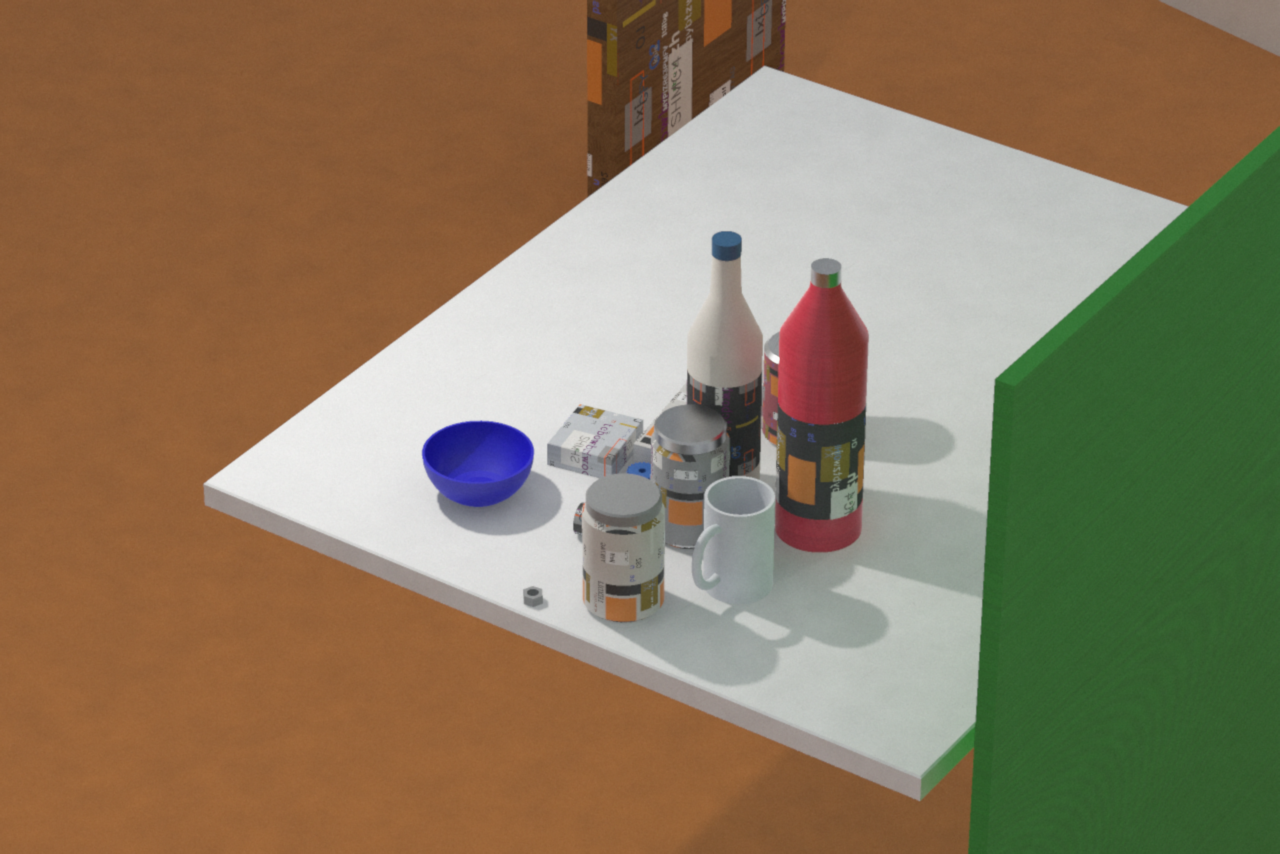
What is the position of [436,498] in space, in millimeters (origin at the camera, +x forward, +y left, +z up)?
(4608, 208, -73)

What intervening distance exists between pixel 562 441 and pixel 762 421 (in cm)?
21.5

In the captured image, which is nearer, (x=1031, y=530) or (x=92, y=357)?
(x=1031, y=530)

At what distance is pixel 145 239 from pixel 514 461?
225.6cm

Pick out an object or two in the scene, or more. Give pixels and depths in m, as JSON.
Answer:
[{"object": "bottle", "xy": [728, 357], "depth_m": 4.488}]

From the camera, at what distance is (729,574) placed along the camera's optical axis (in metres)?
4.44

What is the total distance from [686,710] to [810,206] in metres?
0.96

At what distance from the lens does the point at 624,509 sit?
4.37 meters

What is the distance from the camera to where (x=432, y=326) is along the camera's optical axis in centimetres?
487.8

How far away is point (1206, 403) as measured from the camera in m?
4.31

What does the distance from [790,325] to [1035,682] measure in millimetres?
468

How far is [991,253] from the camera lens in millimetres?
5006

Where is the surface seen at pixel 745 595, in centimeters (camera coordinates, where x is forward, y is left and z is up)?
(445.2, -10.4, -16.6)

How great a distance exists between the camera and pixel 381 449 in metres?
4.68

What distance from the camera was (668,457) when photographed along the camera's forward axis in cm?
447.5

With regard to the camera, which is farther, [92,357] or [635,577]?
[92,357]

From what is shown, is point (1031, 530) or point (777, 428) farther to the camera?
point (777, 428)

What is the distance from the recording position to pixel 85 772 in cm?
570.9
